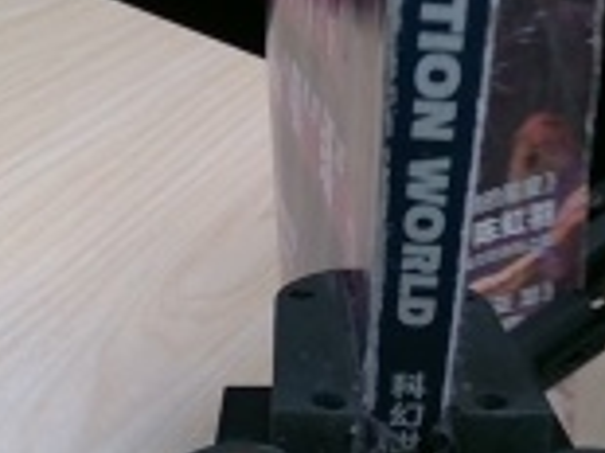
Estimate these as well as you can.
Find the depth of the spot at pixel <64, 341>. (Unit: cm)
32.6 cm
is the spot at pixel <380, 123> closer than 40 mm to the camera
no
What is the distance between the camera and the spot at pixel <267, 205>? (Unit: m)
0.418 m
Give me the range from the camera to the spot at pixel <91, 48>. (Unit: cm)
51.5 cm
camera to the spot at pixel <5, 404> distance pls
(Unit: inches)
11.7 in
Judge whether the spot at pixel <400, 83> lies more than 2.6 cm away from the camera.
yes
